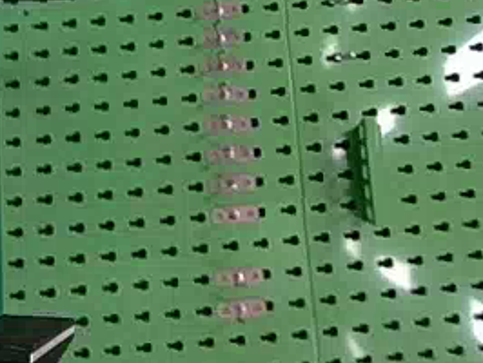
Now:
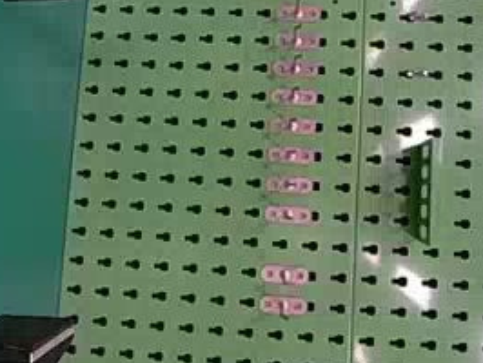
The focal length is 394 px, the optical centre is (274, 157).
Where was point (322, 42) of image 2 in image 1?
[246, 37]
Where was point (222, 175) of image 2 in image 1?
[162, 184]
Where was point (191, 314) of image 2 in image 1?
[147, 334]
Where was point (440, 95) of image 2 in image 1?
[370, 75]
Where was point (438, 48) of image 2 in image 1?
[362, 29]
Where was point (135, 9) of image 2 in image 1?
[49, 25]
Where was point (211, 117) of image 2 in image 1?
[143, 126]
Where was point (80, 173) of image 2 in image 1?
[11, 202]
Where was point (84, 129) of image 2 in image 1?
[9, 156]
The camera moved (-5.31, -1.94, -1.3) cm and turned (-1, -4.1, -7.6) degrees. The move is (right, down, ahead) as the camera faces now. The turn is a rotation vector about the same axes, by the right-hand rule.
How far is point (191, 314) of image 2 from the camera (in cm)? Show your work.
Match in image 1: (147, 334)
Lens distortion: small
Without the rotation = (147, 334) rotated by (1, 4.1, 7.6) degrees = (157, 306)
Disparity in x = 157 - 191 = -34 px
Pixels from centre = 157 - 274 = -117 px
Depth = (focal length · move right - pixels from centre · move ahead) / disparity = (394 · (-5.31) - (-117) · (-1.3)) / (-34) = (-2092.14 - 152.1) / (-34) = -2244.24 / (-34) = 66.0 cm
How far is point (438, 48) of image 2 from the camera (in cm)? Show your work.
Match in image 1: (362, 29)
Lens distortion: small
Without the rotation = (362, 29) rotated by (1, 4.1, 7.6) degrees = (410, 34)
Disparity in x = 410 - 438 = -28 px
Pixels from centre = 410 - 274 = 136 px
Depth = (focal length · move right - pixels from centre · move ahead) / disparity = (394 · (-5.31) - 136 · (-1.3)) / (-28) = (-2092.14 - (-176.8)) / (-28) = -1915.34 / (-28) = 68.4 cm
